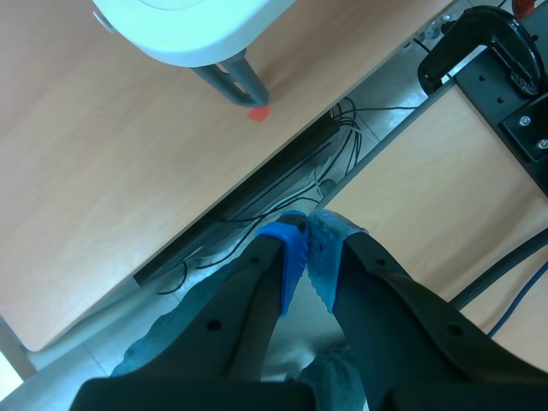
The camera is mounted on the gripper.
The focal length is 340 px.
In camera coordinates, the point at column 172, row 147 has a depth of 44.8 cm.
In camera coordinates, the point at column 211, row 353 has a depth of 6.1 cm.
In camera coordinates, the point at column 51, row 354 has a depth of 56.0 cm.
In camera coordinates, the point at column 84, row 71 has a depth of 46.0 cm.
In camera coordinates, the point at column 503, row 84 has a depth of 34.9 cm.
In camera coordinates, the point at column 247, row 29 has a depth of 19.9 cm.
